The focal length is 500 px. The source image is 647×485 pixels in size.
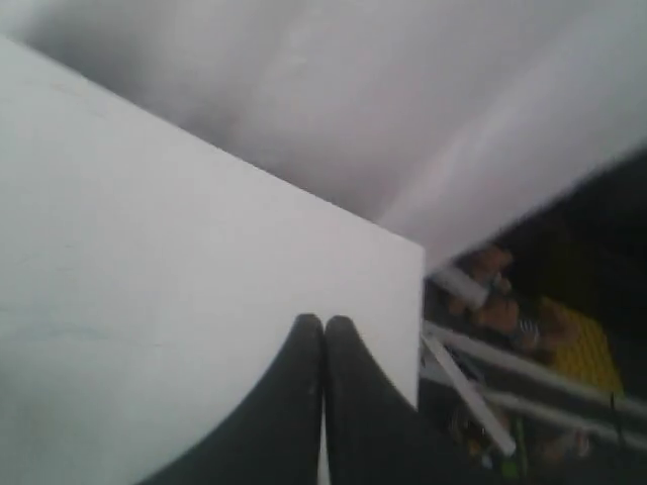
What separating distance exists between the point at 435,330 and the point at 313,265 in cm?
92.8

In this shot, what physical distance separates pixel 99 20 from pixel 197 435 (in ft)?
1.530

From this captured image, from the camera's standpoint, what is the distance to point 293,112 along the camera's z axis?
24.36 inches

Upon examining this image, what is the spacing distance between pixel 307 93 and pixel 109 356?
35.7cm

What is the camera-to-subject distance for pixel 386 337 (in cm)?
56.0

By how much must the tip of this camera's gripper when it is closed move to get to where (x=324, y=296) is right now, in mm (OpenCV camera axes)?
(3, 52, 432)

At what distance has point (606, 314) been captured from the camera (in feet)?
6.126

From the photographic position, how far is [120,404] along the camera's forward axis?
403 mm

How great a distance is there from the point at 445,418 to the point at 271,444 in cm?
139.1

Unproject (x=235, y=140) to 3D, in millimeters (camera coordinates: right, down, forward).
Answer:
(-116, -107, 667)

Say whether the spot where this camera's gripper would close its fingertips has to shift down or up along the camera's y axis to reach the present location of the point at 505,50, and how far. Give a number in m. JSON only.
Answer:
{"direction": "up", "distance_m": 0.207}

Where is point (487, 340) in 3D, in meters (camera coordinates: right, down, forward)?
(0.521, 0.375, 1.576)

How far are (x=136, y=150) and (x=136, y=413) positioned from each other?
0.911 feet

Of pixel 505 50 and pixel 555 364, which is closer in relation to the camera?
pixel 505 50

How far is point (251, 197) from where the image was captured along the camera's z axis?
0.584 meters

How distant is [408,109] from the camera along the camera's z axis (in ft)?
1.928

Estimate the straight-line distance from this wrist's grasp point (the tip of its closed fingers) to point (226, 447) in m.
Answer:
0.055

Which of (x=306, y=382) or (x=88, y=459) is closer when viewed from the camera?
(x=306, y=382)

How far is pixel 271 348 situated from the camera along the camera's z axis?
48.9 cm

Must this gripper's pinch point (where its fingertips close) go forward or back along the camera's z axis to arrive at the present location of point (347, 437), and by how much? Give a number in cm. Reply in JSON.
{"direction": "back", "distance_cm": 5.0}

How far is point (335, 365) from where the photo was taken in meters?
0.092

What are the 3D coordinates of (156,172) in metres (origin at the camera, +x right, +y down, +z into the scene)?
(-0.180, -0.053, 0.542)

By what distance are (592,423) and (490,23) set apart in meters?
1.482

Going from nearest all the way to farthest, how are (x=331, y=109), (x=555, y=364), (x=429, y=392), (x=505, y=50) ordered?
(x=505, y=50) → (x=331, y=109) → (x=429, y=392) → (x=555, y=364)

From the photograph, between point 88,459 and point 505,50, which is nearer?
point 88,459

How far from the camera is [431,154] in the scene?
627mm

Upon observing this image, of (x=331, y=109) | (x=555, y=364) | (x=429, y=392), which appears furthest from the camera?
(x=555, y=364)
